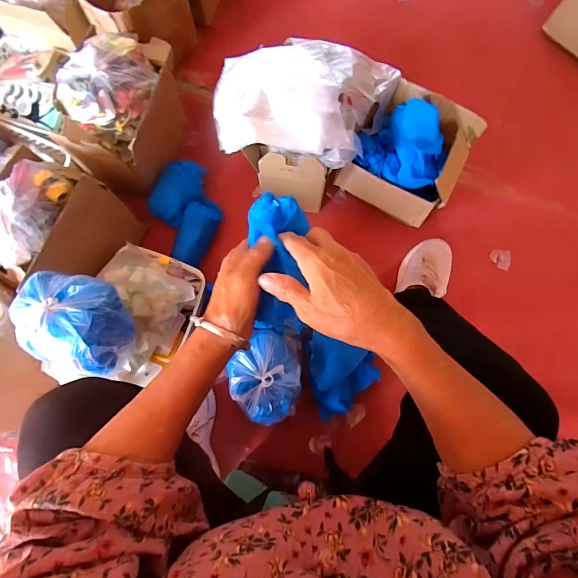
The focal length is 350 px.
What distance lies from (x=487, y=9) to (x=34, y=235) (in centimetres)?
120.9

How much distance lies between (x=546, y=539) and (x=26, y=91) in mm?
1146

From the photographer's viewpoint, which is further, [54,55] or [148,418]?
[54,55]

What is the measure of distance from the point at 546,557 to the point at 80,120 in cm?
79.6

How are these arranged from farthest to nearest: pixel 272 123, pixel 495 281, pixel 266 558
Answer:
pixel 495 281 > pixel 272 123 > pixel 266 558

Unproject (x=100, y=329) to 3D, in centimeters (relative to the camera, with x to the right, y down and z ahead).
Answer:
(-26.1, 5.6, 48.9)

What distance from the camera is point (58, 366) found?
62.5 cm

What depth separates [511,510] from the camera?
240mm

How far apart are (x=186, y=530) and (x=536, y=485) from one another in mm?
259

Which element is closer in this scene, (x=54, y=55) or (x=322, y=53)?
(x=322, y=53)

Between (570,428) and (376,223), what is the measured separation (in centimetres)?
63.1

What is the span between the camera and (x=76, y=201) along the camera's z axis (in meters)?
0.617

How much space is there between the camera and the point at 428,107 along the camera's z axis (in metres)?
0.628

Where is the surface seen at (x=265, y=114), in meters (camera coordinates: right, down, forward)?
(-0.040, -0.305, 0.616)

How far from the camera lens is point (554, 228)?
2.660 feet

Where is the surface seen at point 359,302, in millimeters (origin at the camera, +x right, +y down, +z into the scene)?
(53, 10, 266)

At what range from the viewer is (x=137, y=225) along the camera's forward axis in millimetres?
793

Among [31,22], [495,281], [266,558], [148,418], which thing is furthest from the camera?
[31,22]

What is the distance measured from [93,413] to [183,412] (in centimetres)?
11.8

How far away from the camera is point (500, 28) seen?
938 mm

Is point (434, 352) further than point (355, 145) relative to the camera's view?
No

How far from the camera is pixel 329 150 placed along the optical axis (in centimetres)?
60.6

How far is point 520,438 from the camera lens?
0.257m
